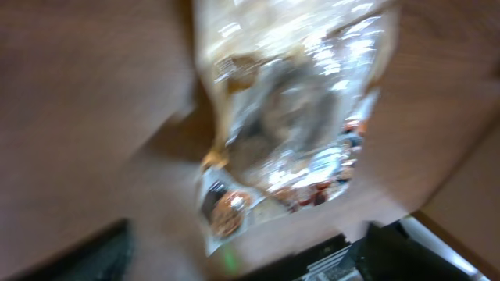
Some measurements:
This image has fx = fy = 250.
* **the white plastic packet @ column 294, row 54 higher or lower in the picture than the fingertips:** Higher.
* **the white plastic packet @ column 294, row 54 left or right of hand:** Right.
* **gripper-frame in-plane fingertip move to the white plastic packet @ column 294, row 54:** 2.6 centimeters to the right, 5.5 centimeters up.
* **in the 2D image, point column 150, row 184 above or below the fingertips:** Above.
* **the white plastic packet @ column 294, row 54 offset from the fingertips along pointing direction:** 8.3 centimeters.
